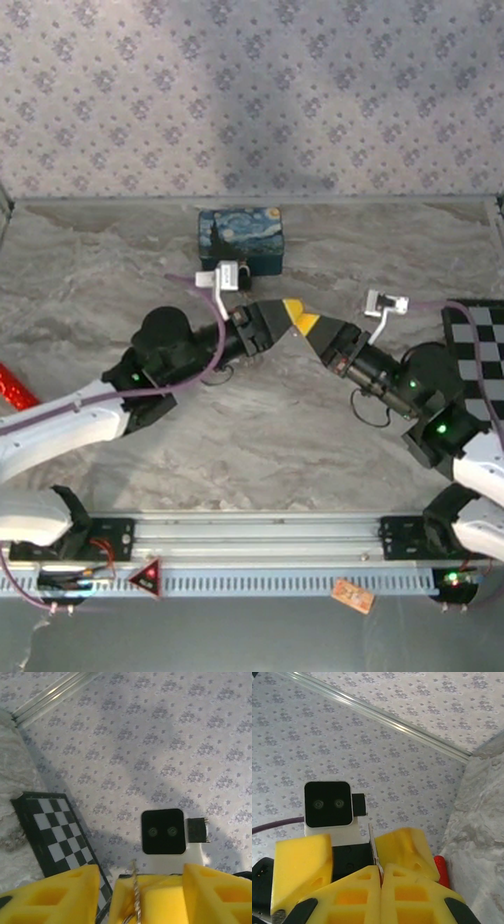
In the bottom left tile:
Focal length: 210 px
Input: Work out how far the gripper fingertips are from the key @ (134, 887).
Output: 12 millimeters
